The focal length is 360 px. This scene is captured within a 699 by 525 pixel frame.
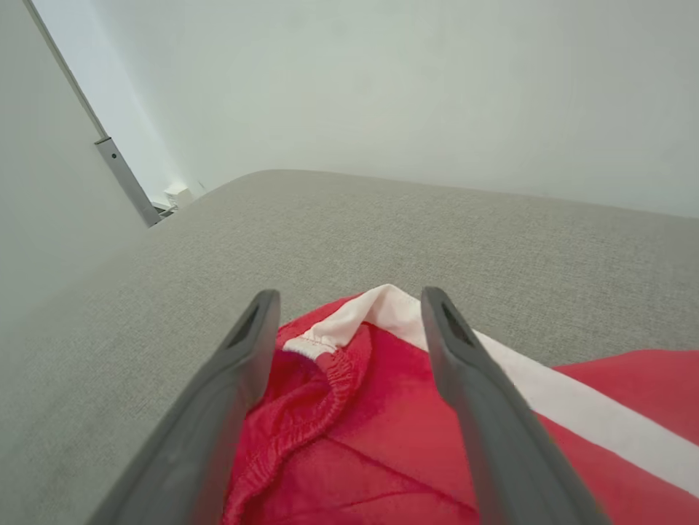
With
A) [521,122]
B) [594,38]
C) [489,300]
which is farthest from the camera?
[521,122]

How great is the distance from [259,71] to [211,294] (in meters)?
0.55

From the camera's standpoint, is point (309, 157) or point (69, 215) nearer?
point (309, 157)

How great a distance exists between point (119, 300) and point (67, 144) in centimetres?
80.8

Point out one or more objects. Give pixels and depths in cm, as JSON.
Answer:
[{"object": "waistband", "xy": [323, 386], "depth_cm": 18.5}]

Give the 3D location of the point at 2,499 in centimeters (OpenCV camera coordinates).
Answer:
(-22.1, 14.9, 21.0)

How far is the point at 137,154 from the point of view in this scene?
1.05 meters

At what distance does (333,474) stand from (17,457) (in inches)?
9.51

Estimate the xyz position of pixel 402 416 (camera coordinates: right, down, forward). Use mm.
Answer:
(26, 76, 170)

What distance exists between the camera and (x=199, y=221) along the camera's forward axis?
1.589 feet

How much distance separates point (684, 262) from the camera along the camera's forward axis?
0.723 ft

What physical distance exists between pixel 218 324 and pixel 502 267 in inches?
8.73

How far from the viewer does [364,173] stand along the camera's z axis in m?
0.67

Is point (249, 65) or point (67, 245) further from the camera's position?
point (67, 245)

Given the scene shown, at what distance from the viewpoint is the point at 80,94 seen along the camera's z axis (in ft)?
3.03

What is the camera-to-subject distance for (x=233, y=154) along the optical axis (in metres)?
0.90

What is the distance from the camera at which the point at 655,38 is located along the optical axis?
34.8cm

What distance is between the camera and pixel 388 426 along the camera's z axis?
169 mm
